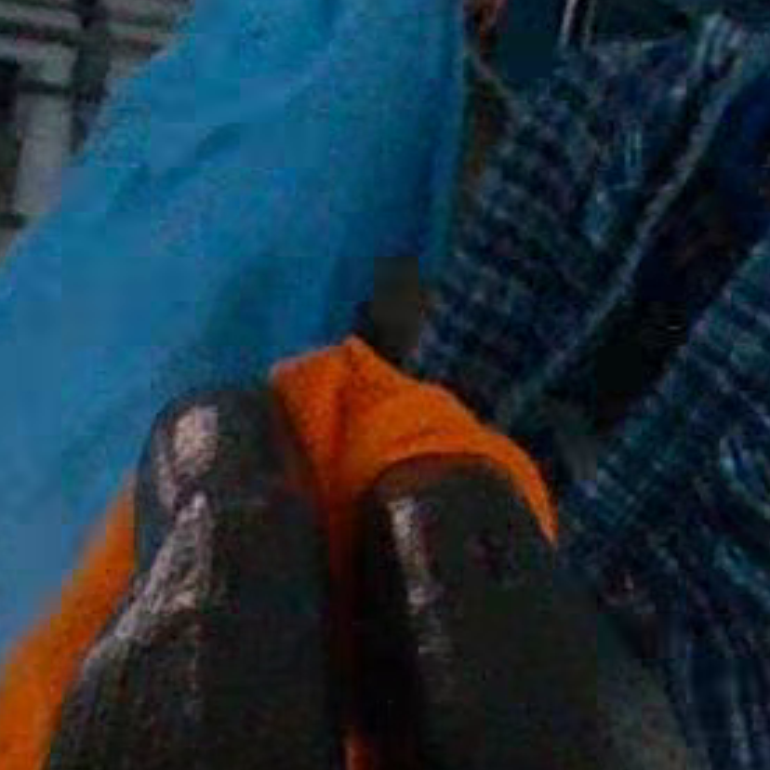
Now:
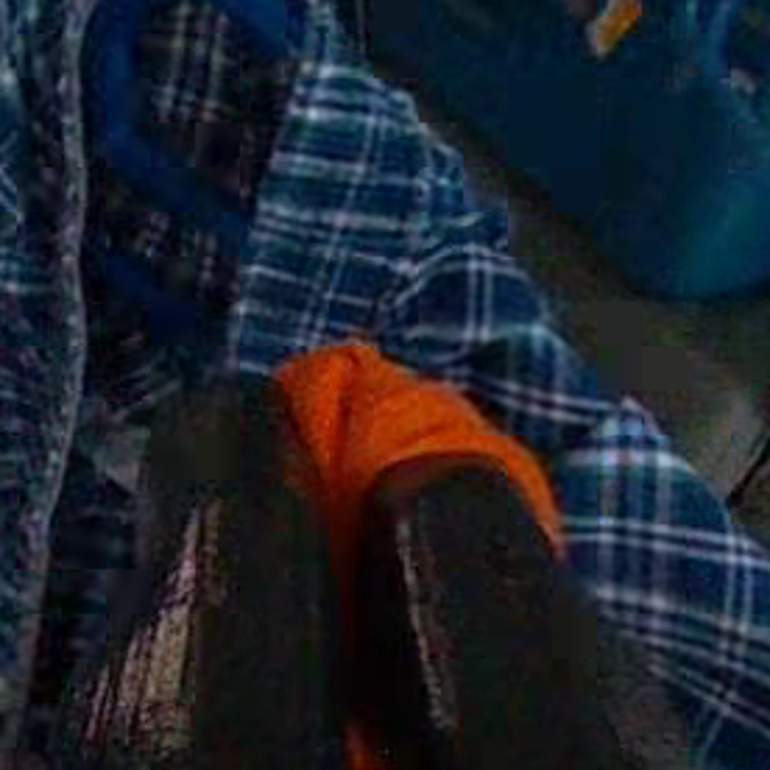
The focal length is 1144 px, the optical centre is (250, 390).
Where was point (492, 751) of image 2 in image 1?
on the gripper
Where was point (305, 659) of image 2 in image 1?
on the gripper
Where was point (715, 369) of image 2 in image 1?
out of view
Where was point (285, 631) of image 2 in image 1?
on the gripper
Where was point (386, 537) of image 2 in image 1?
on the gripper
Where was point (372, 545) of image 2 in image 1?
on the gripper
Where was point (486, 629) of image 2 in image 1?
on the gripper
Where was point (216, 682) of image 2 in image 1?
on the gripper
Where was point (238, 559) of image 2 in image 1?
on the gripper
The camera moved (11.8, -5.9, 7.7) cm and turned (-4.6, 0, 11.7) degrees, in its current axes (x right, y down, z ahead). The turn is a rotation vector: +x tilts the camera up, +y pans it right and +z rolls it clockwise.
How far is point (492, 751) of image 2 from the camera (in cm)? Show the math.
Match in image 1: it moves with the camera, so can't triangulate
Depth: about 6.0 cm
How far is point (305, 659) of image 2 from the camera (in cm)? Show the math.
Match in image 1: it moves with the camera, so can't triangulate
Depth: about 6.4 cm
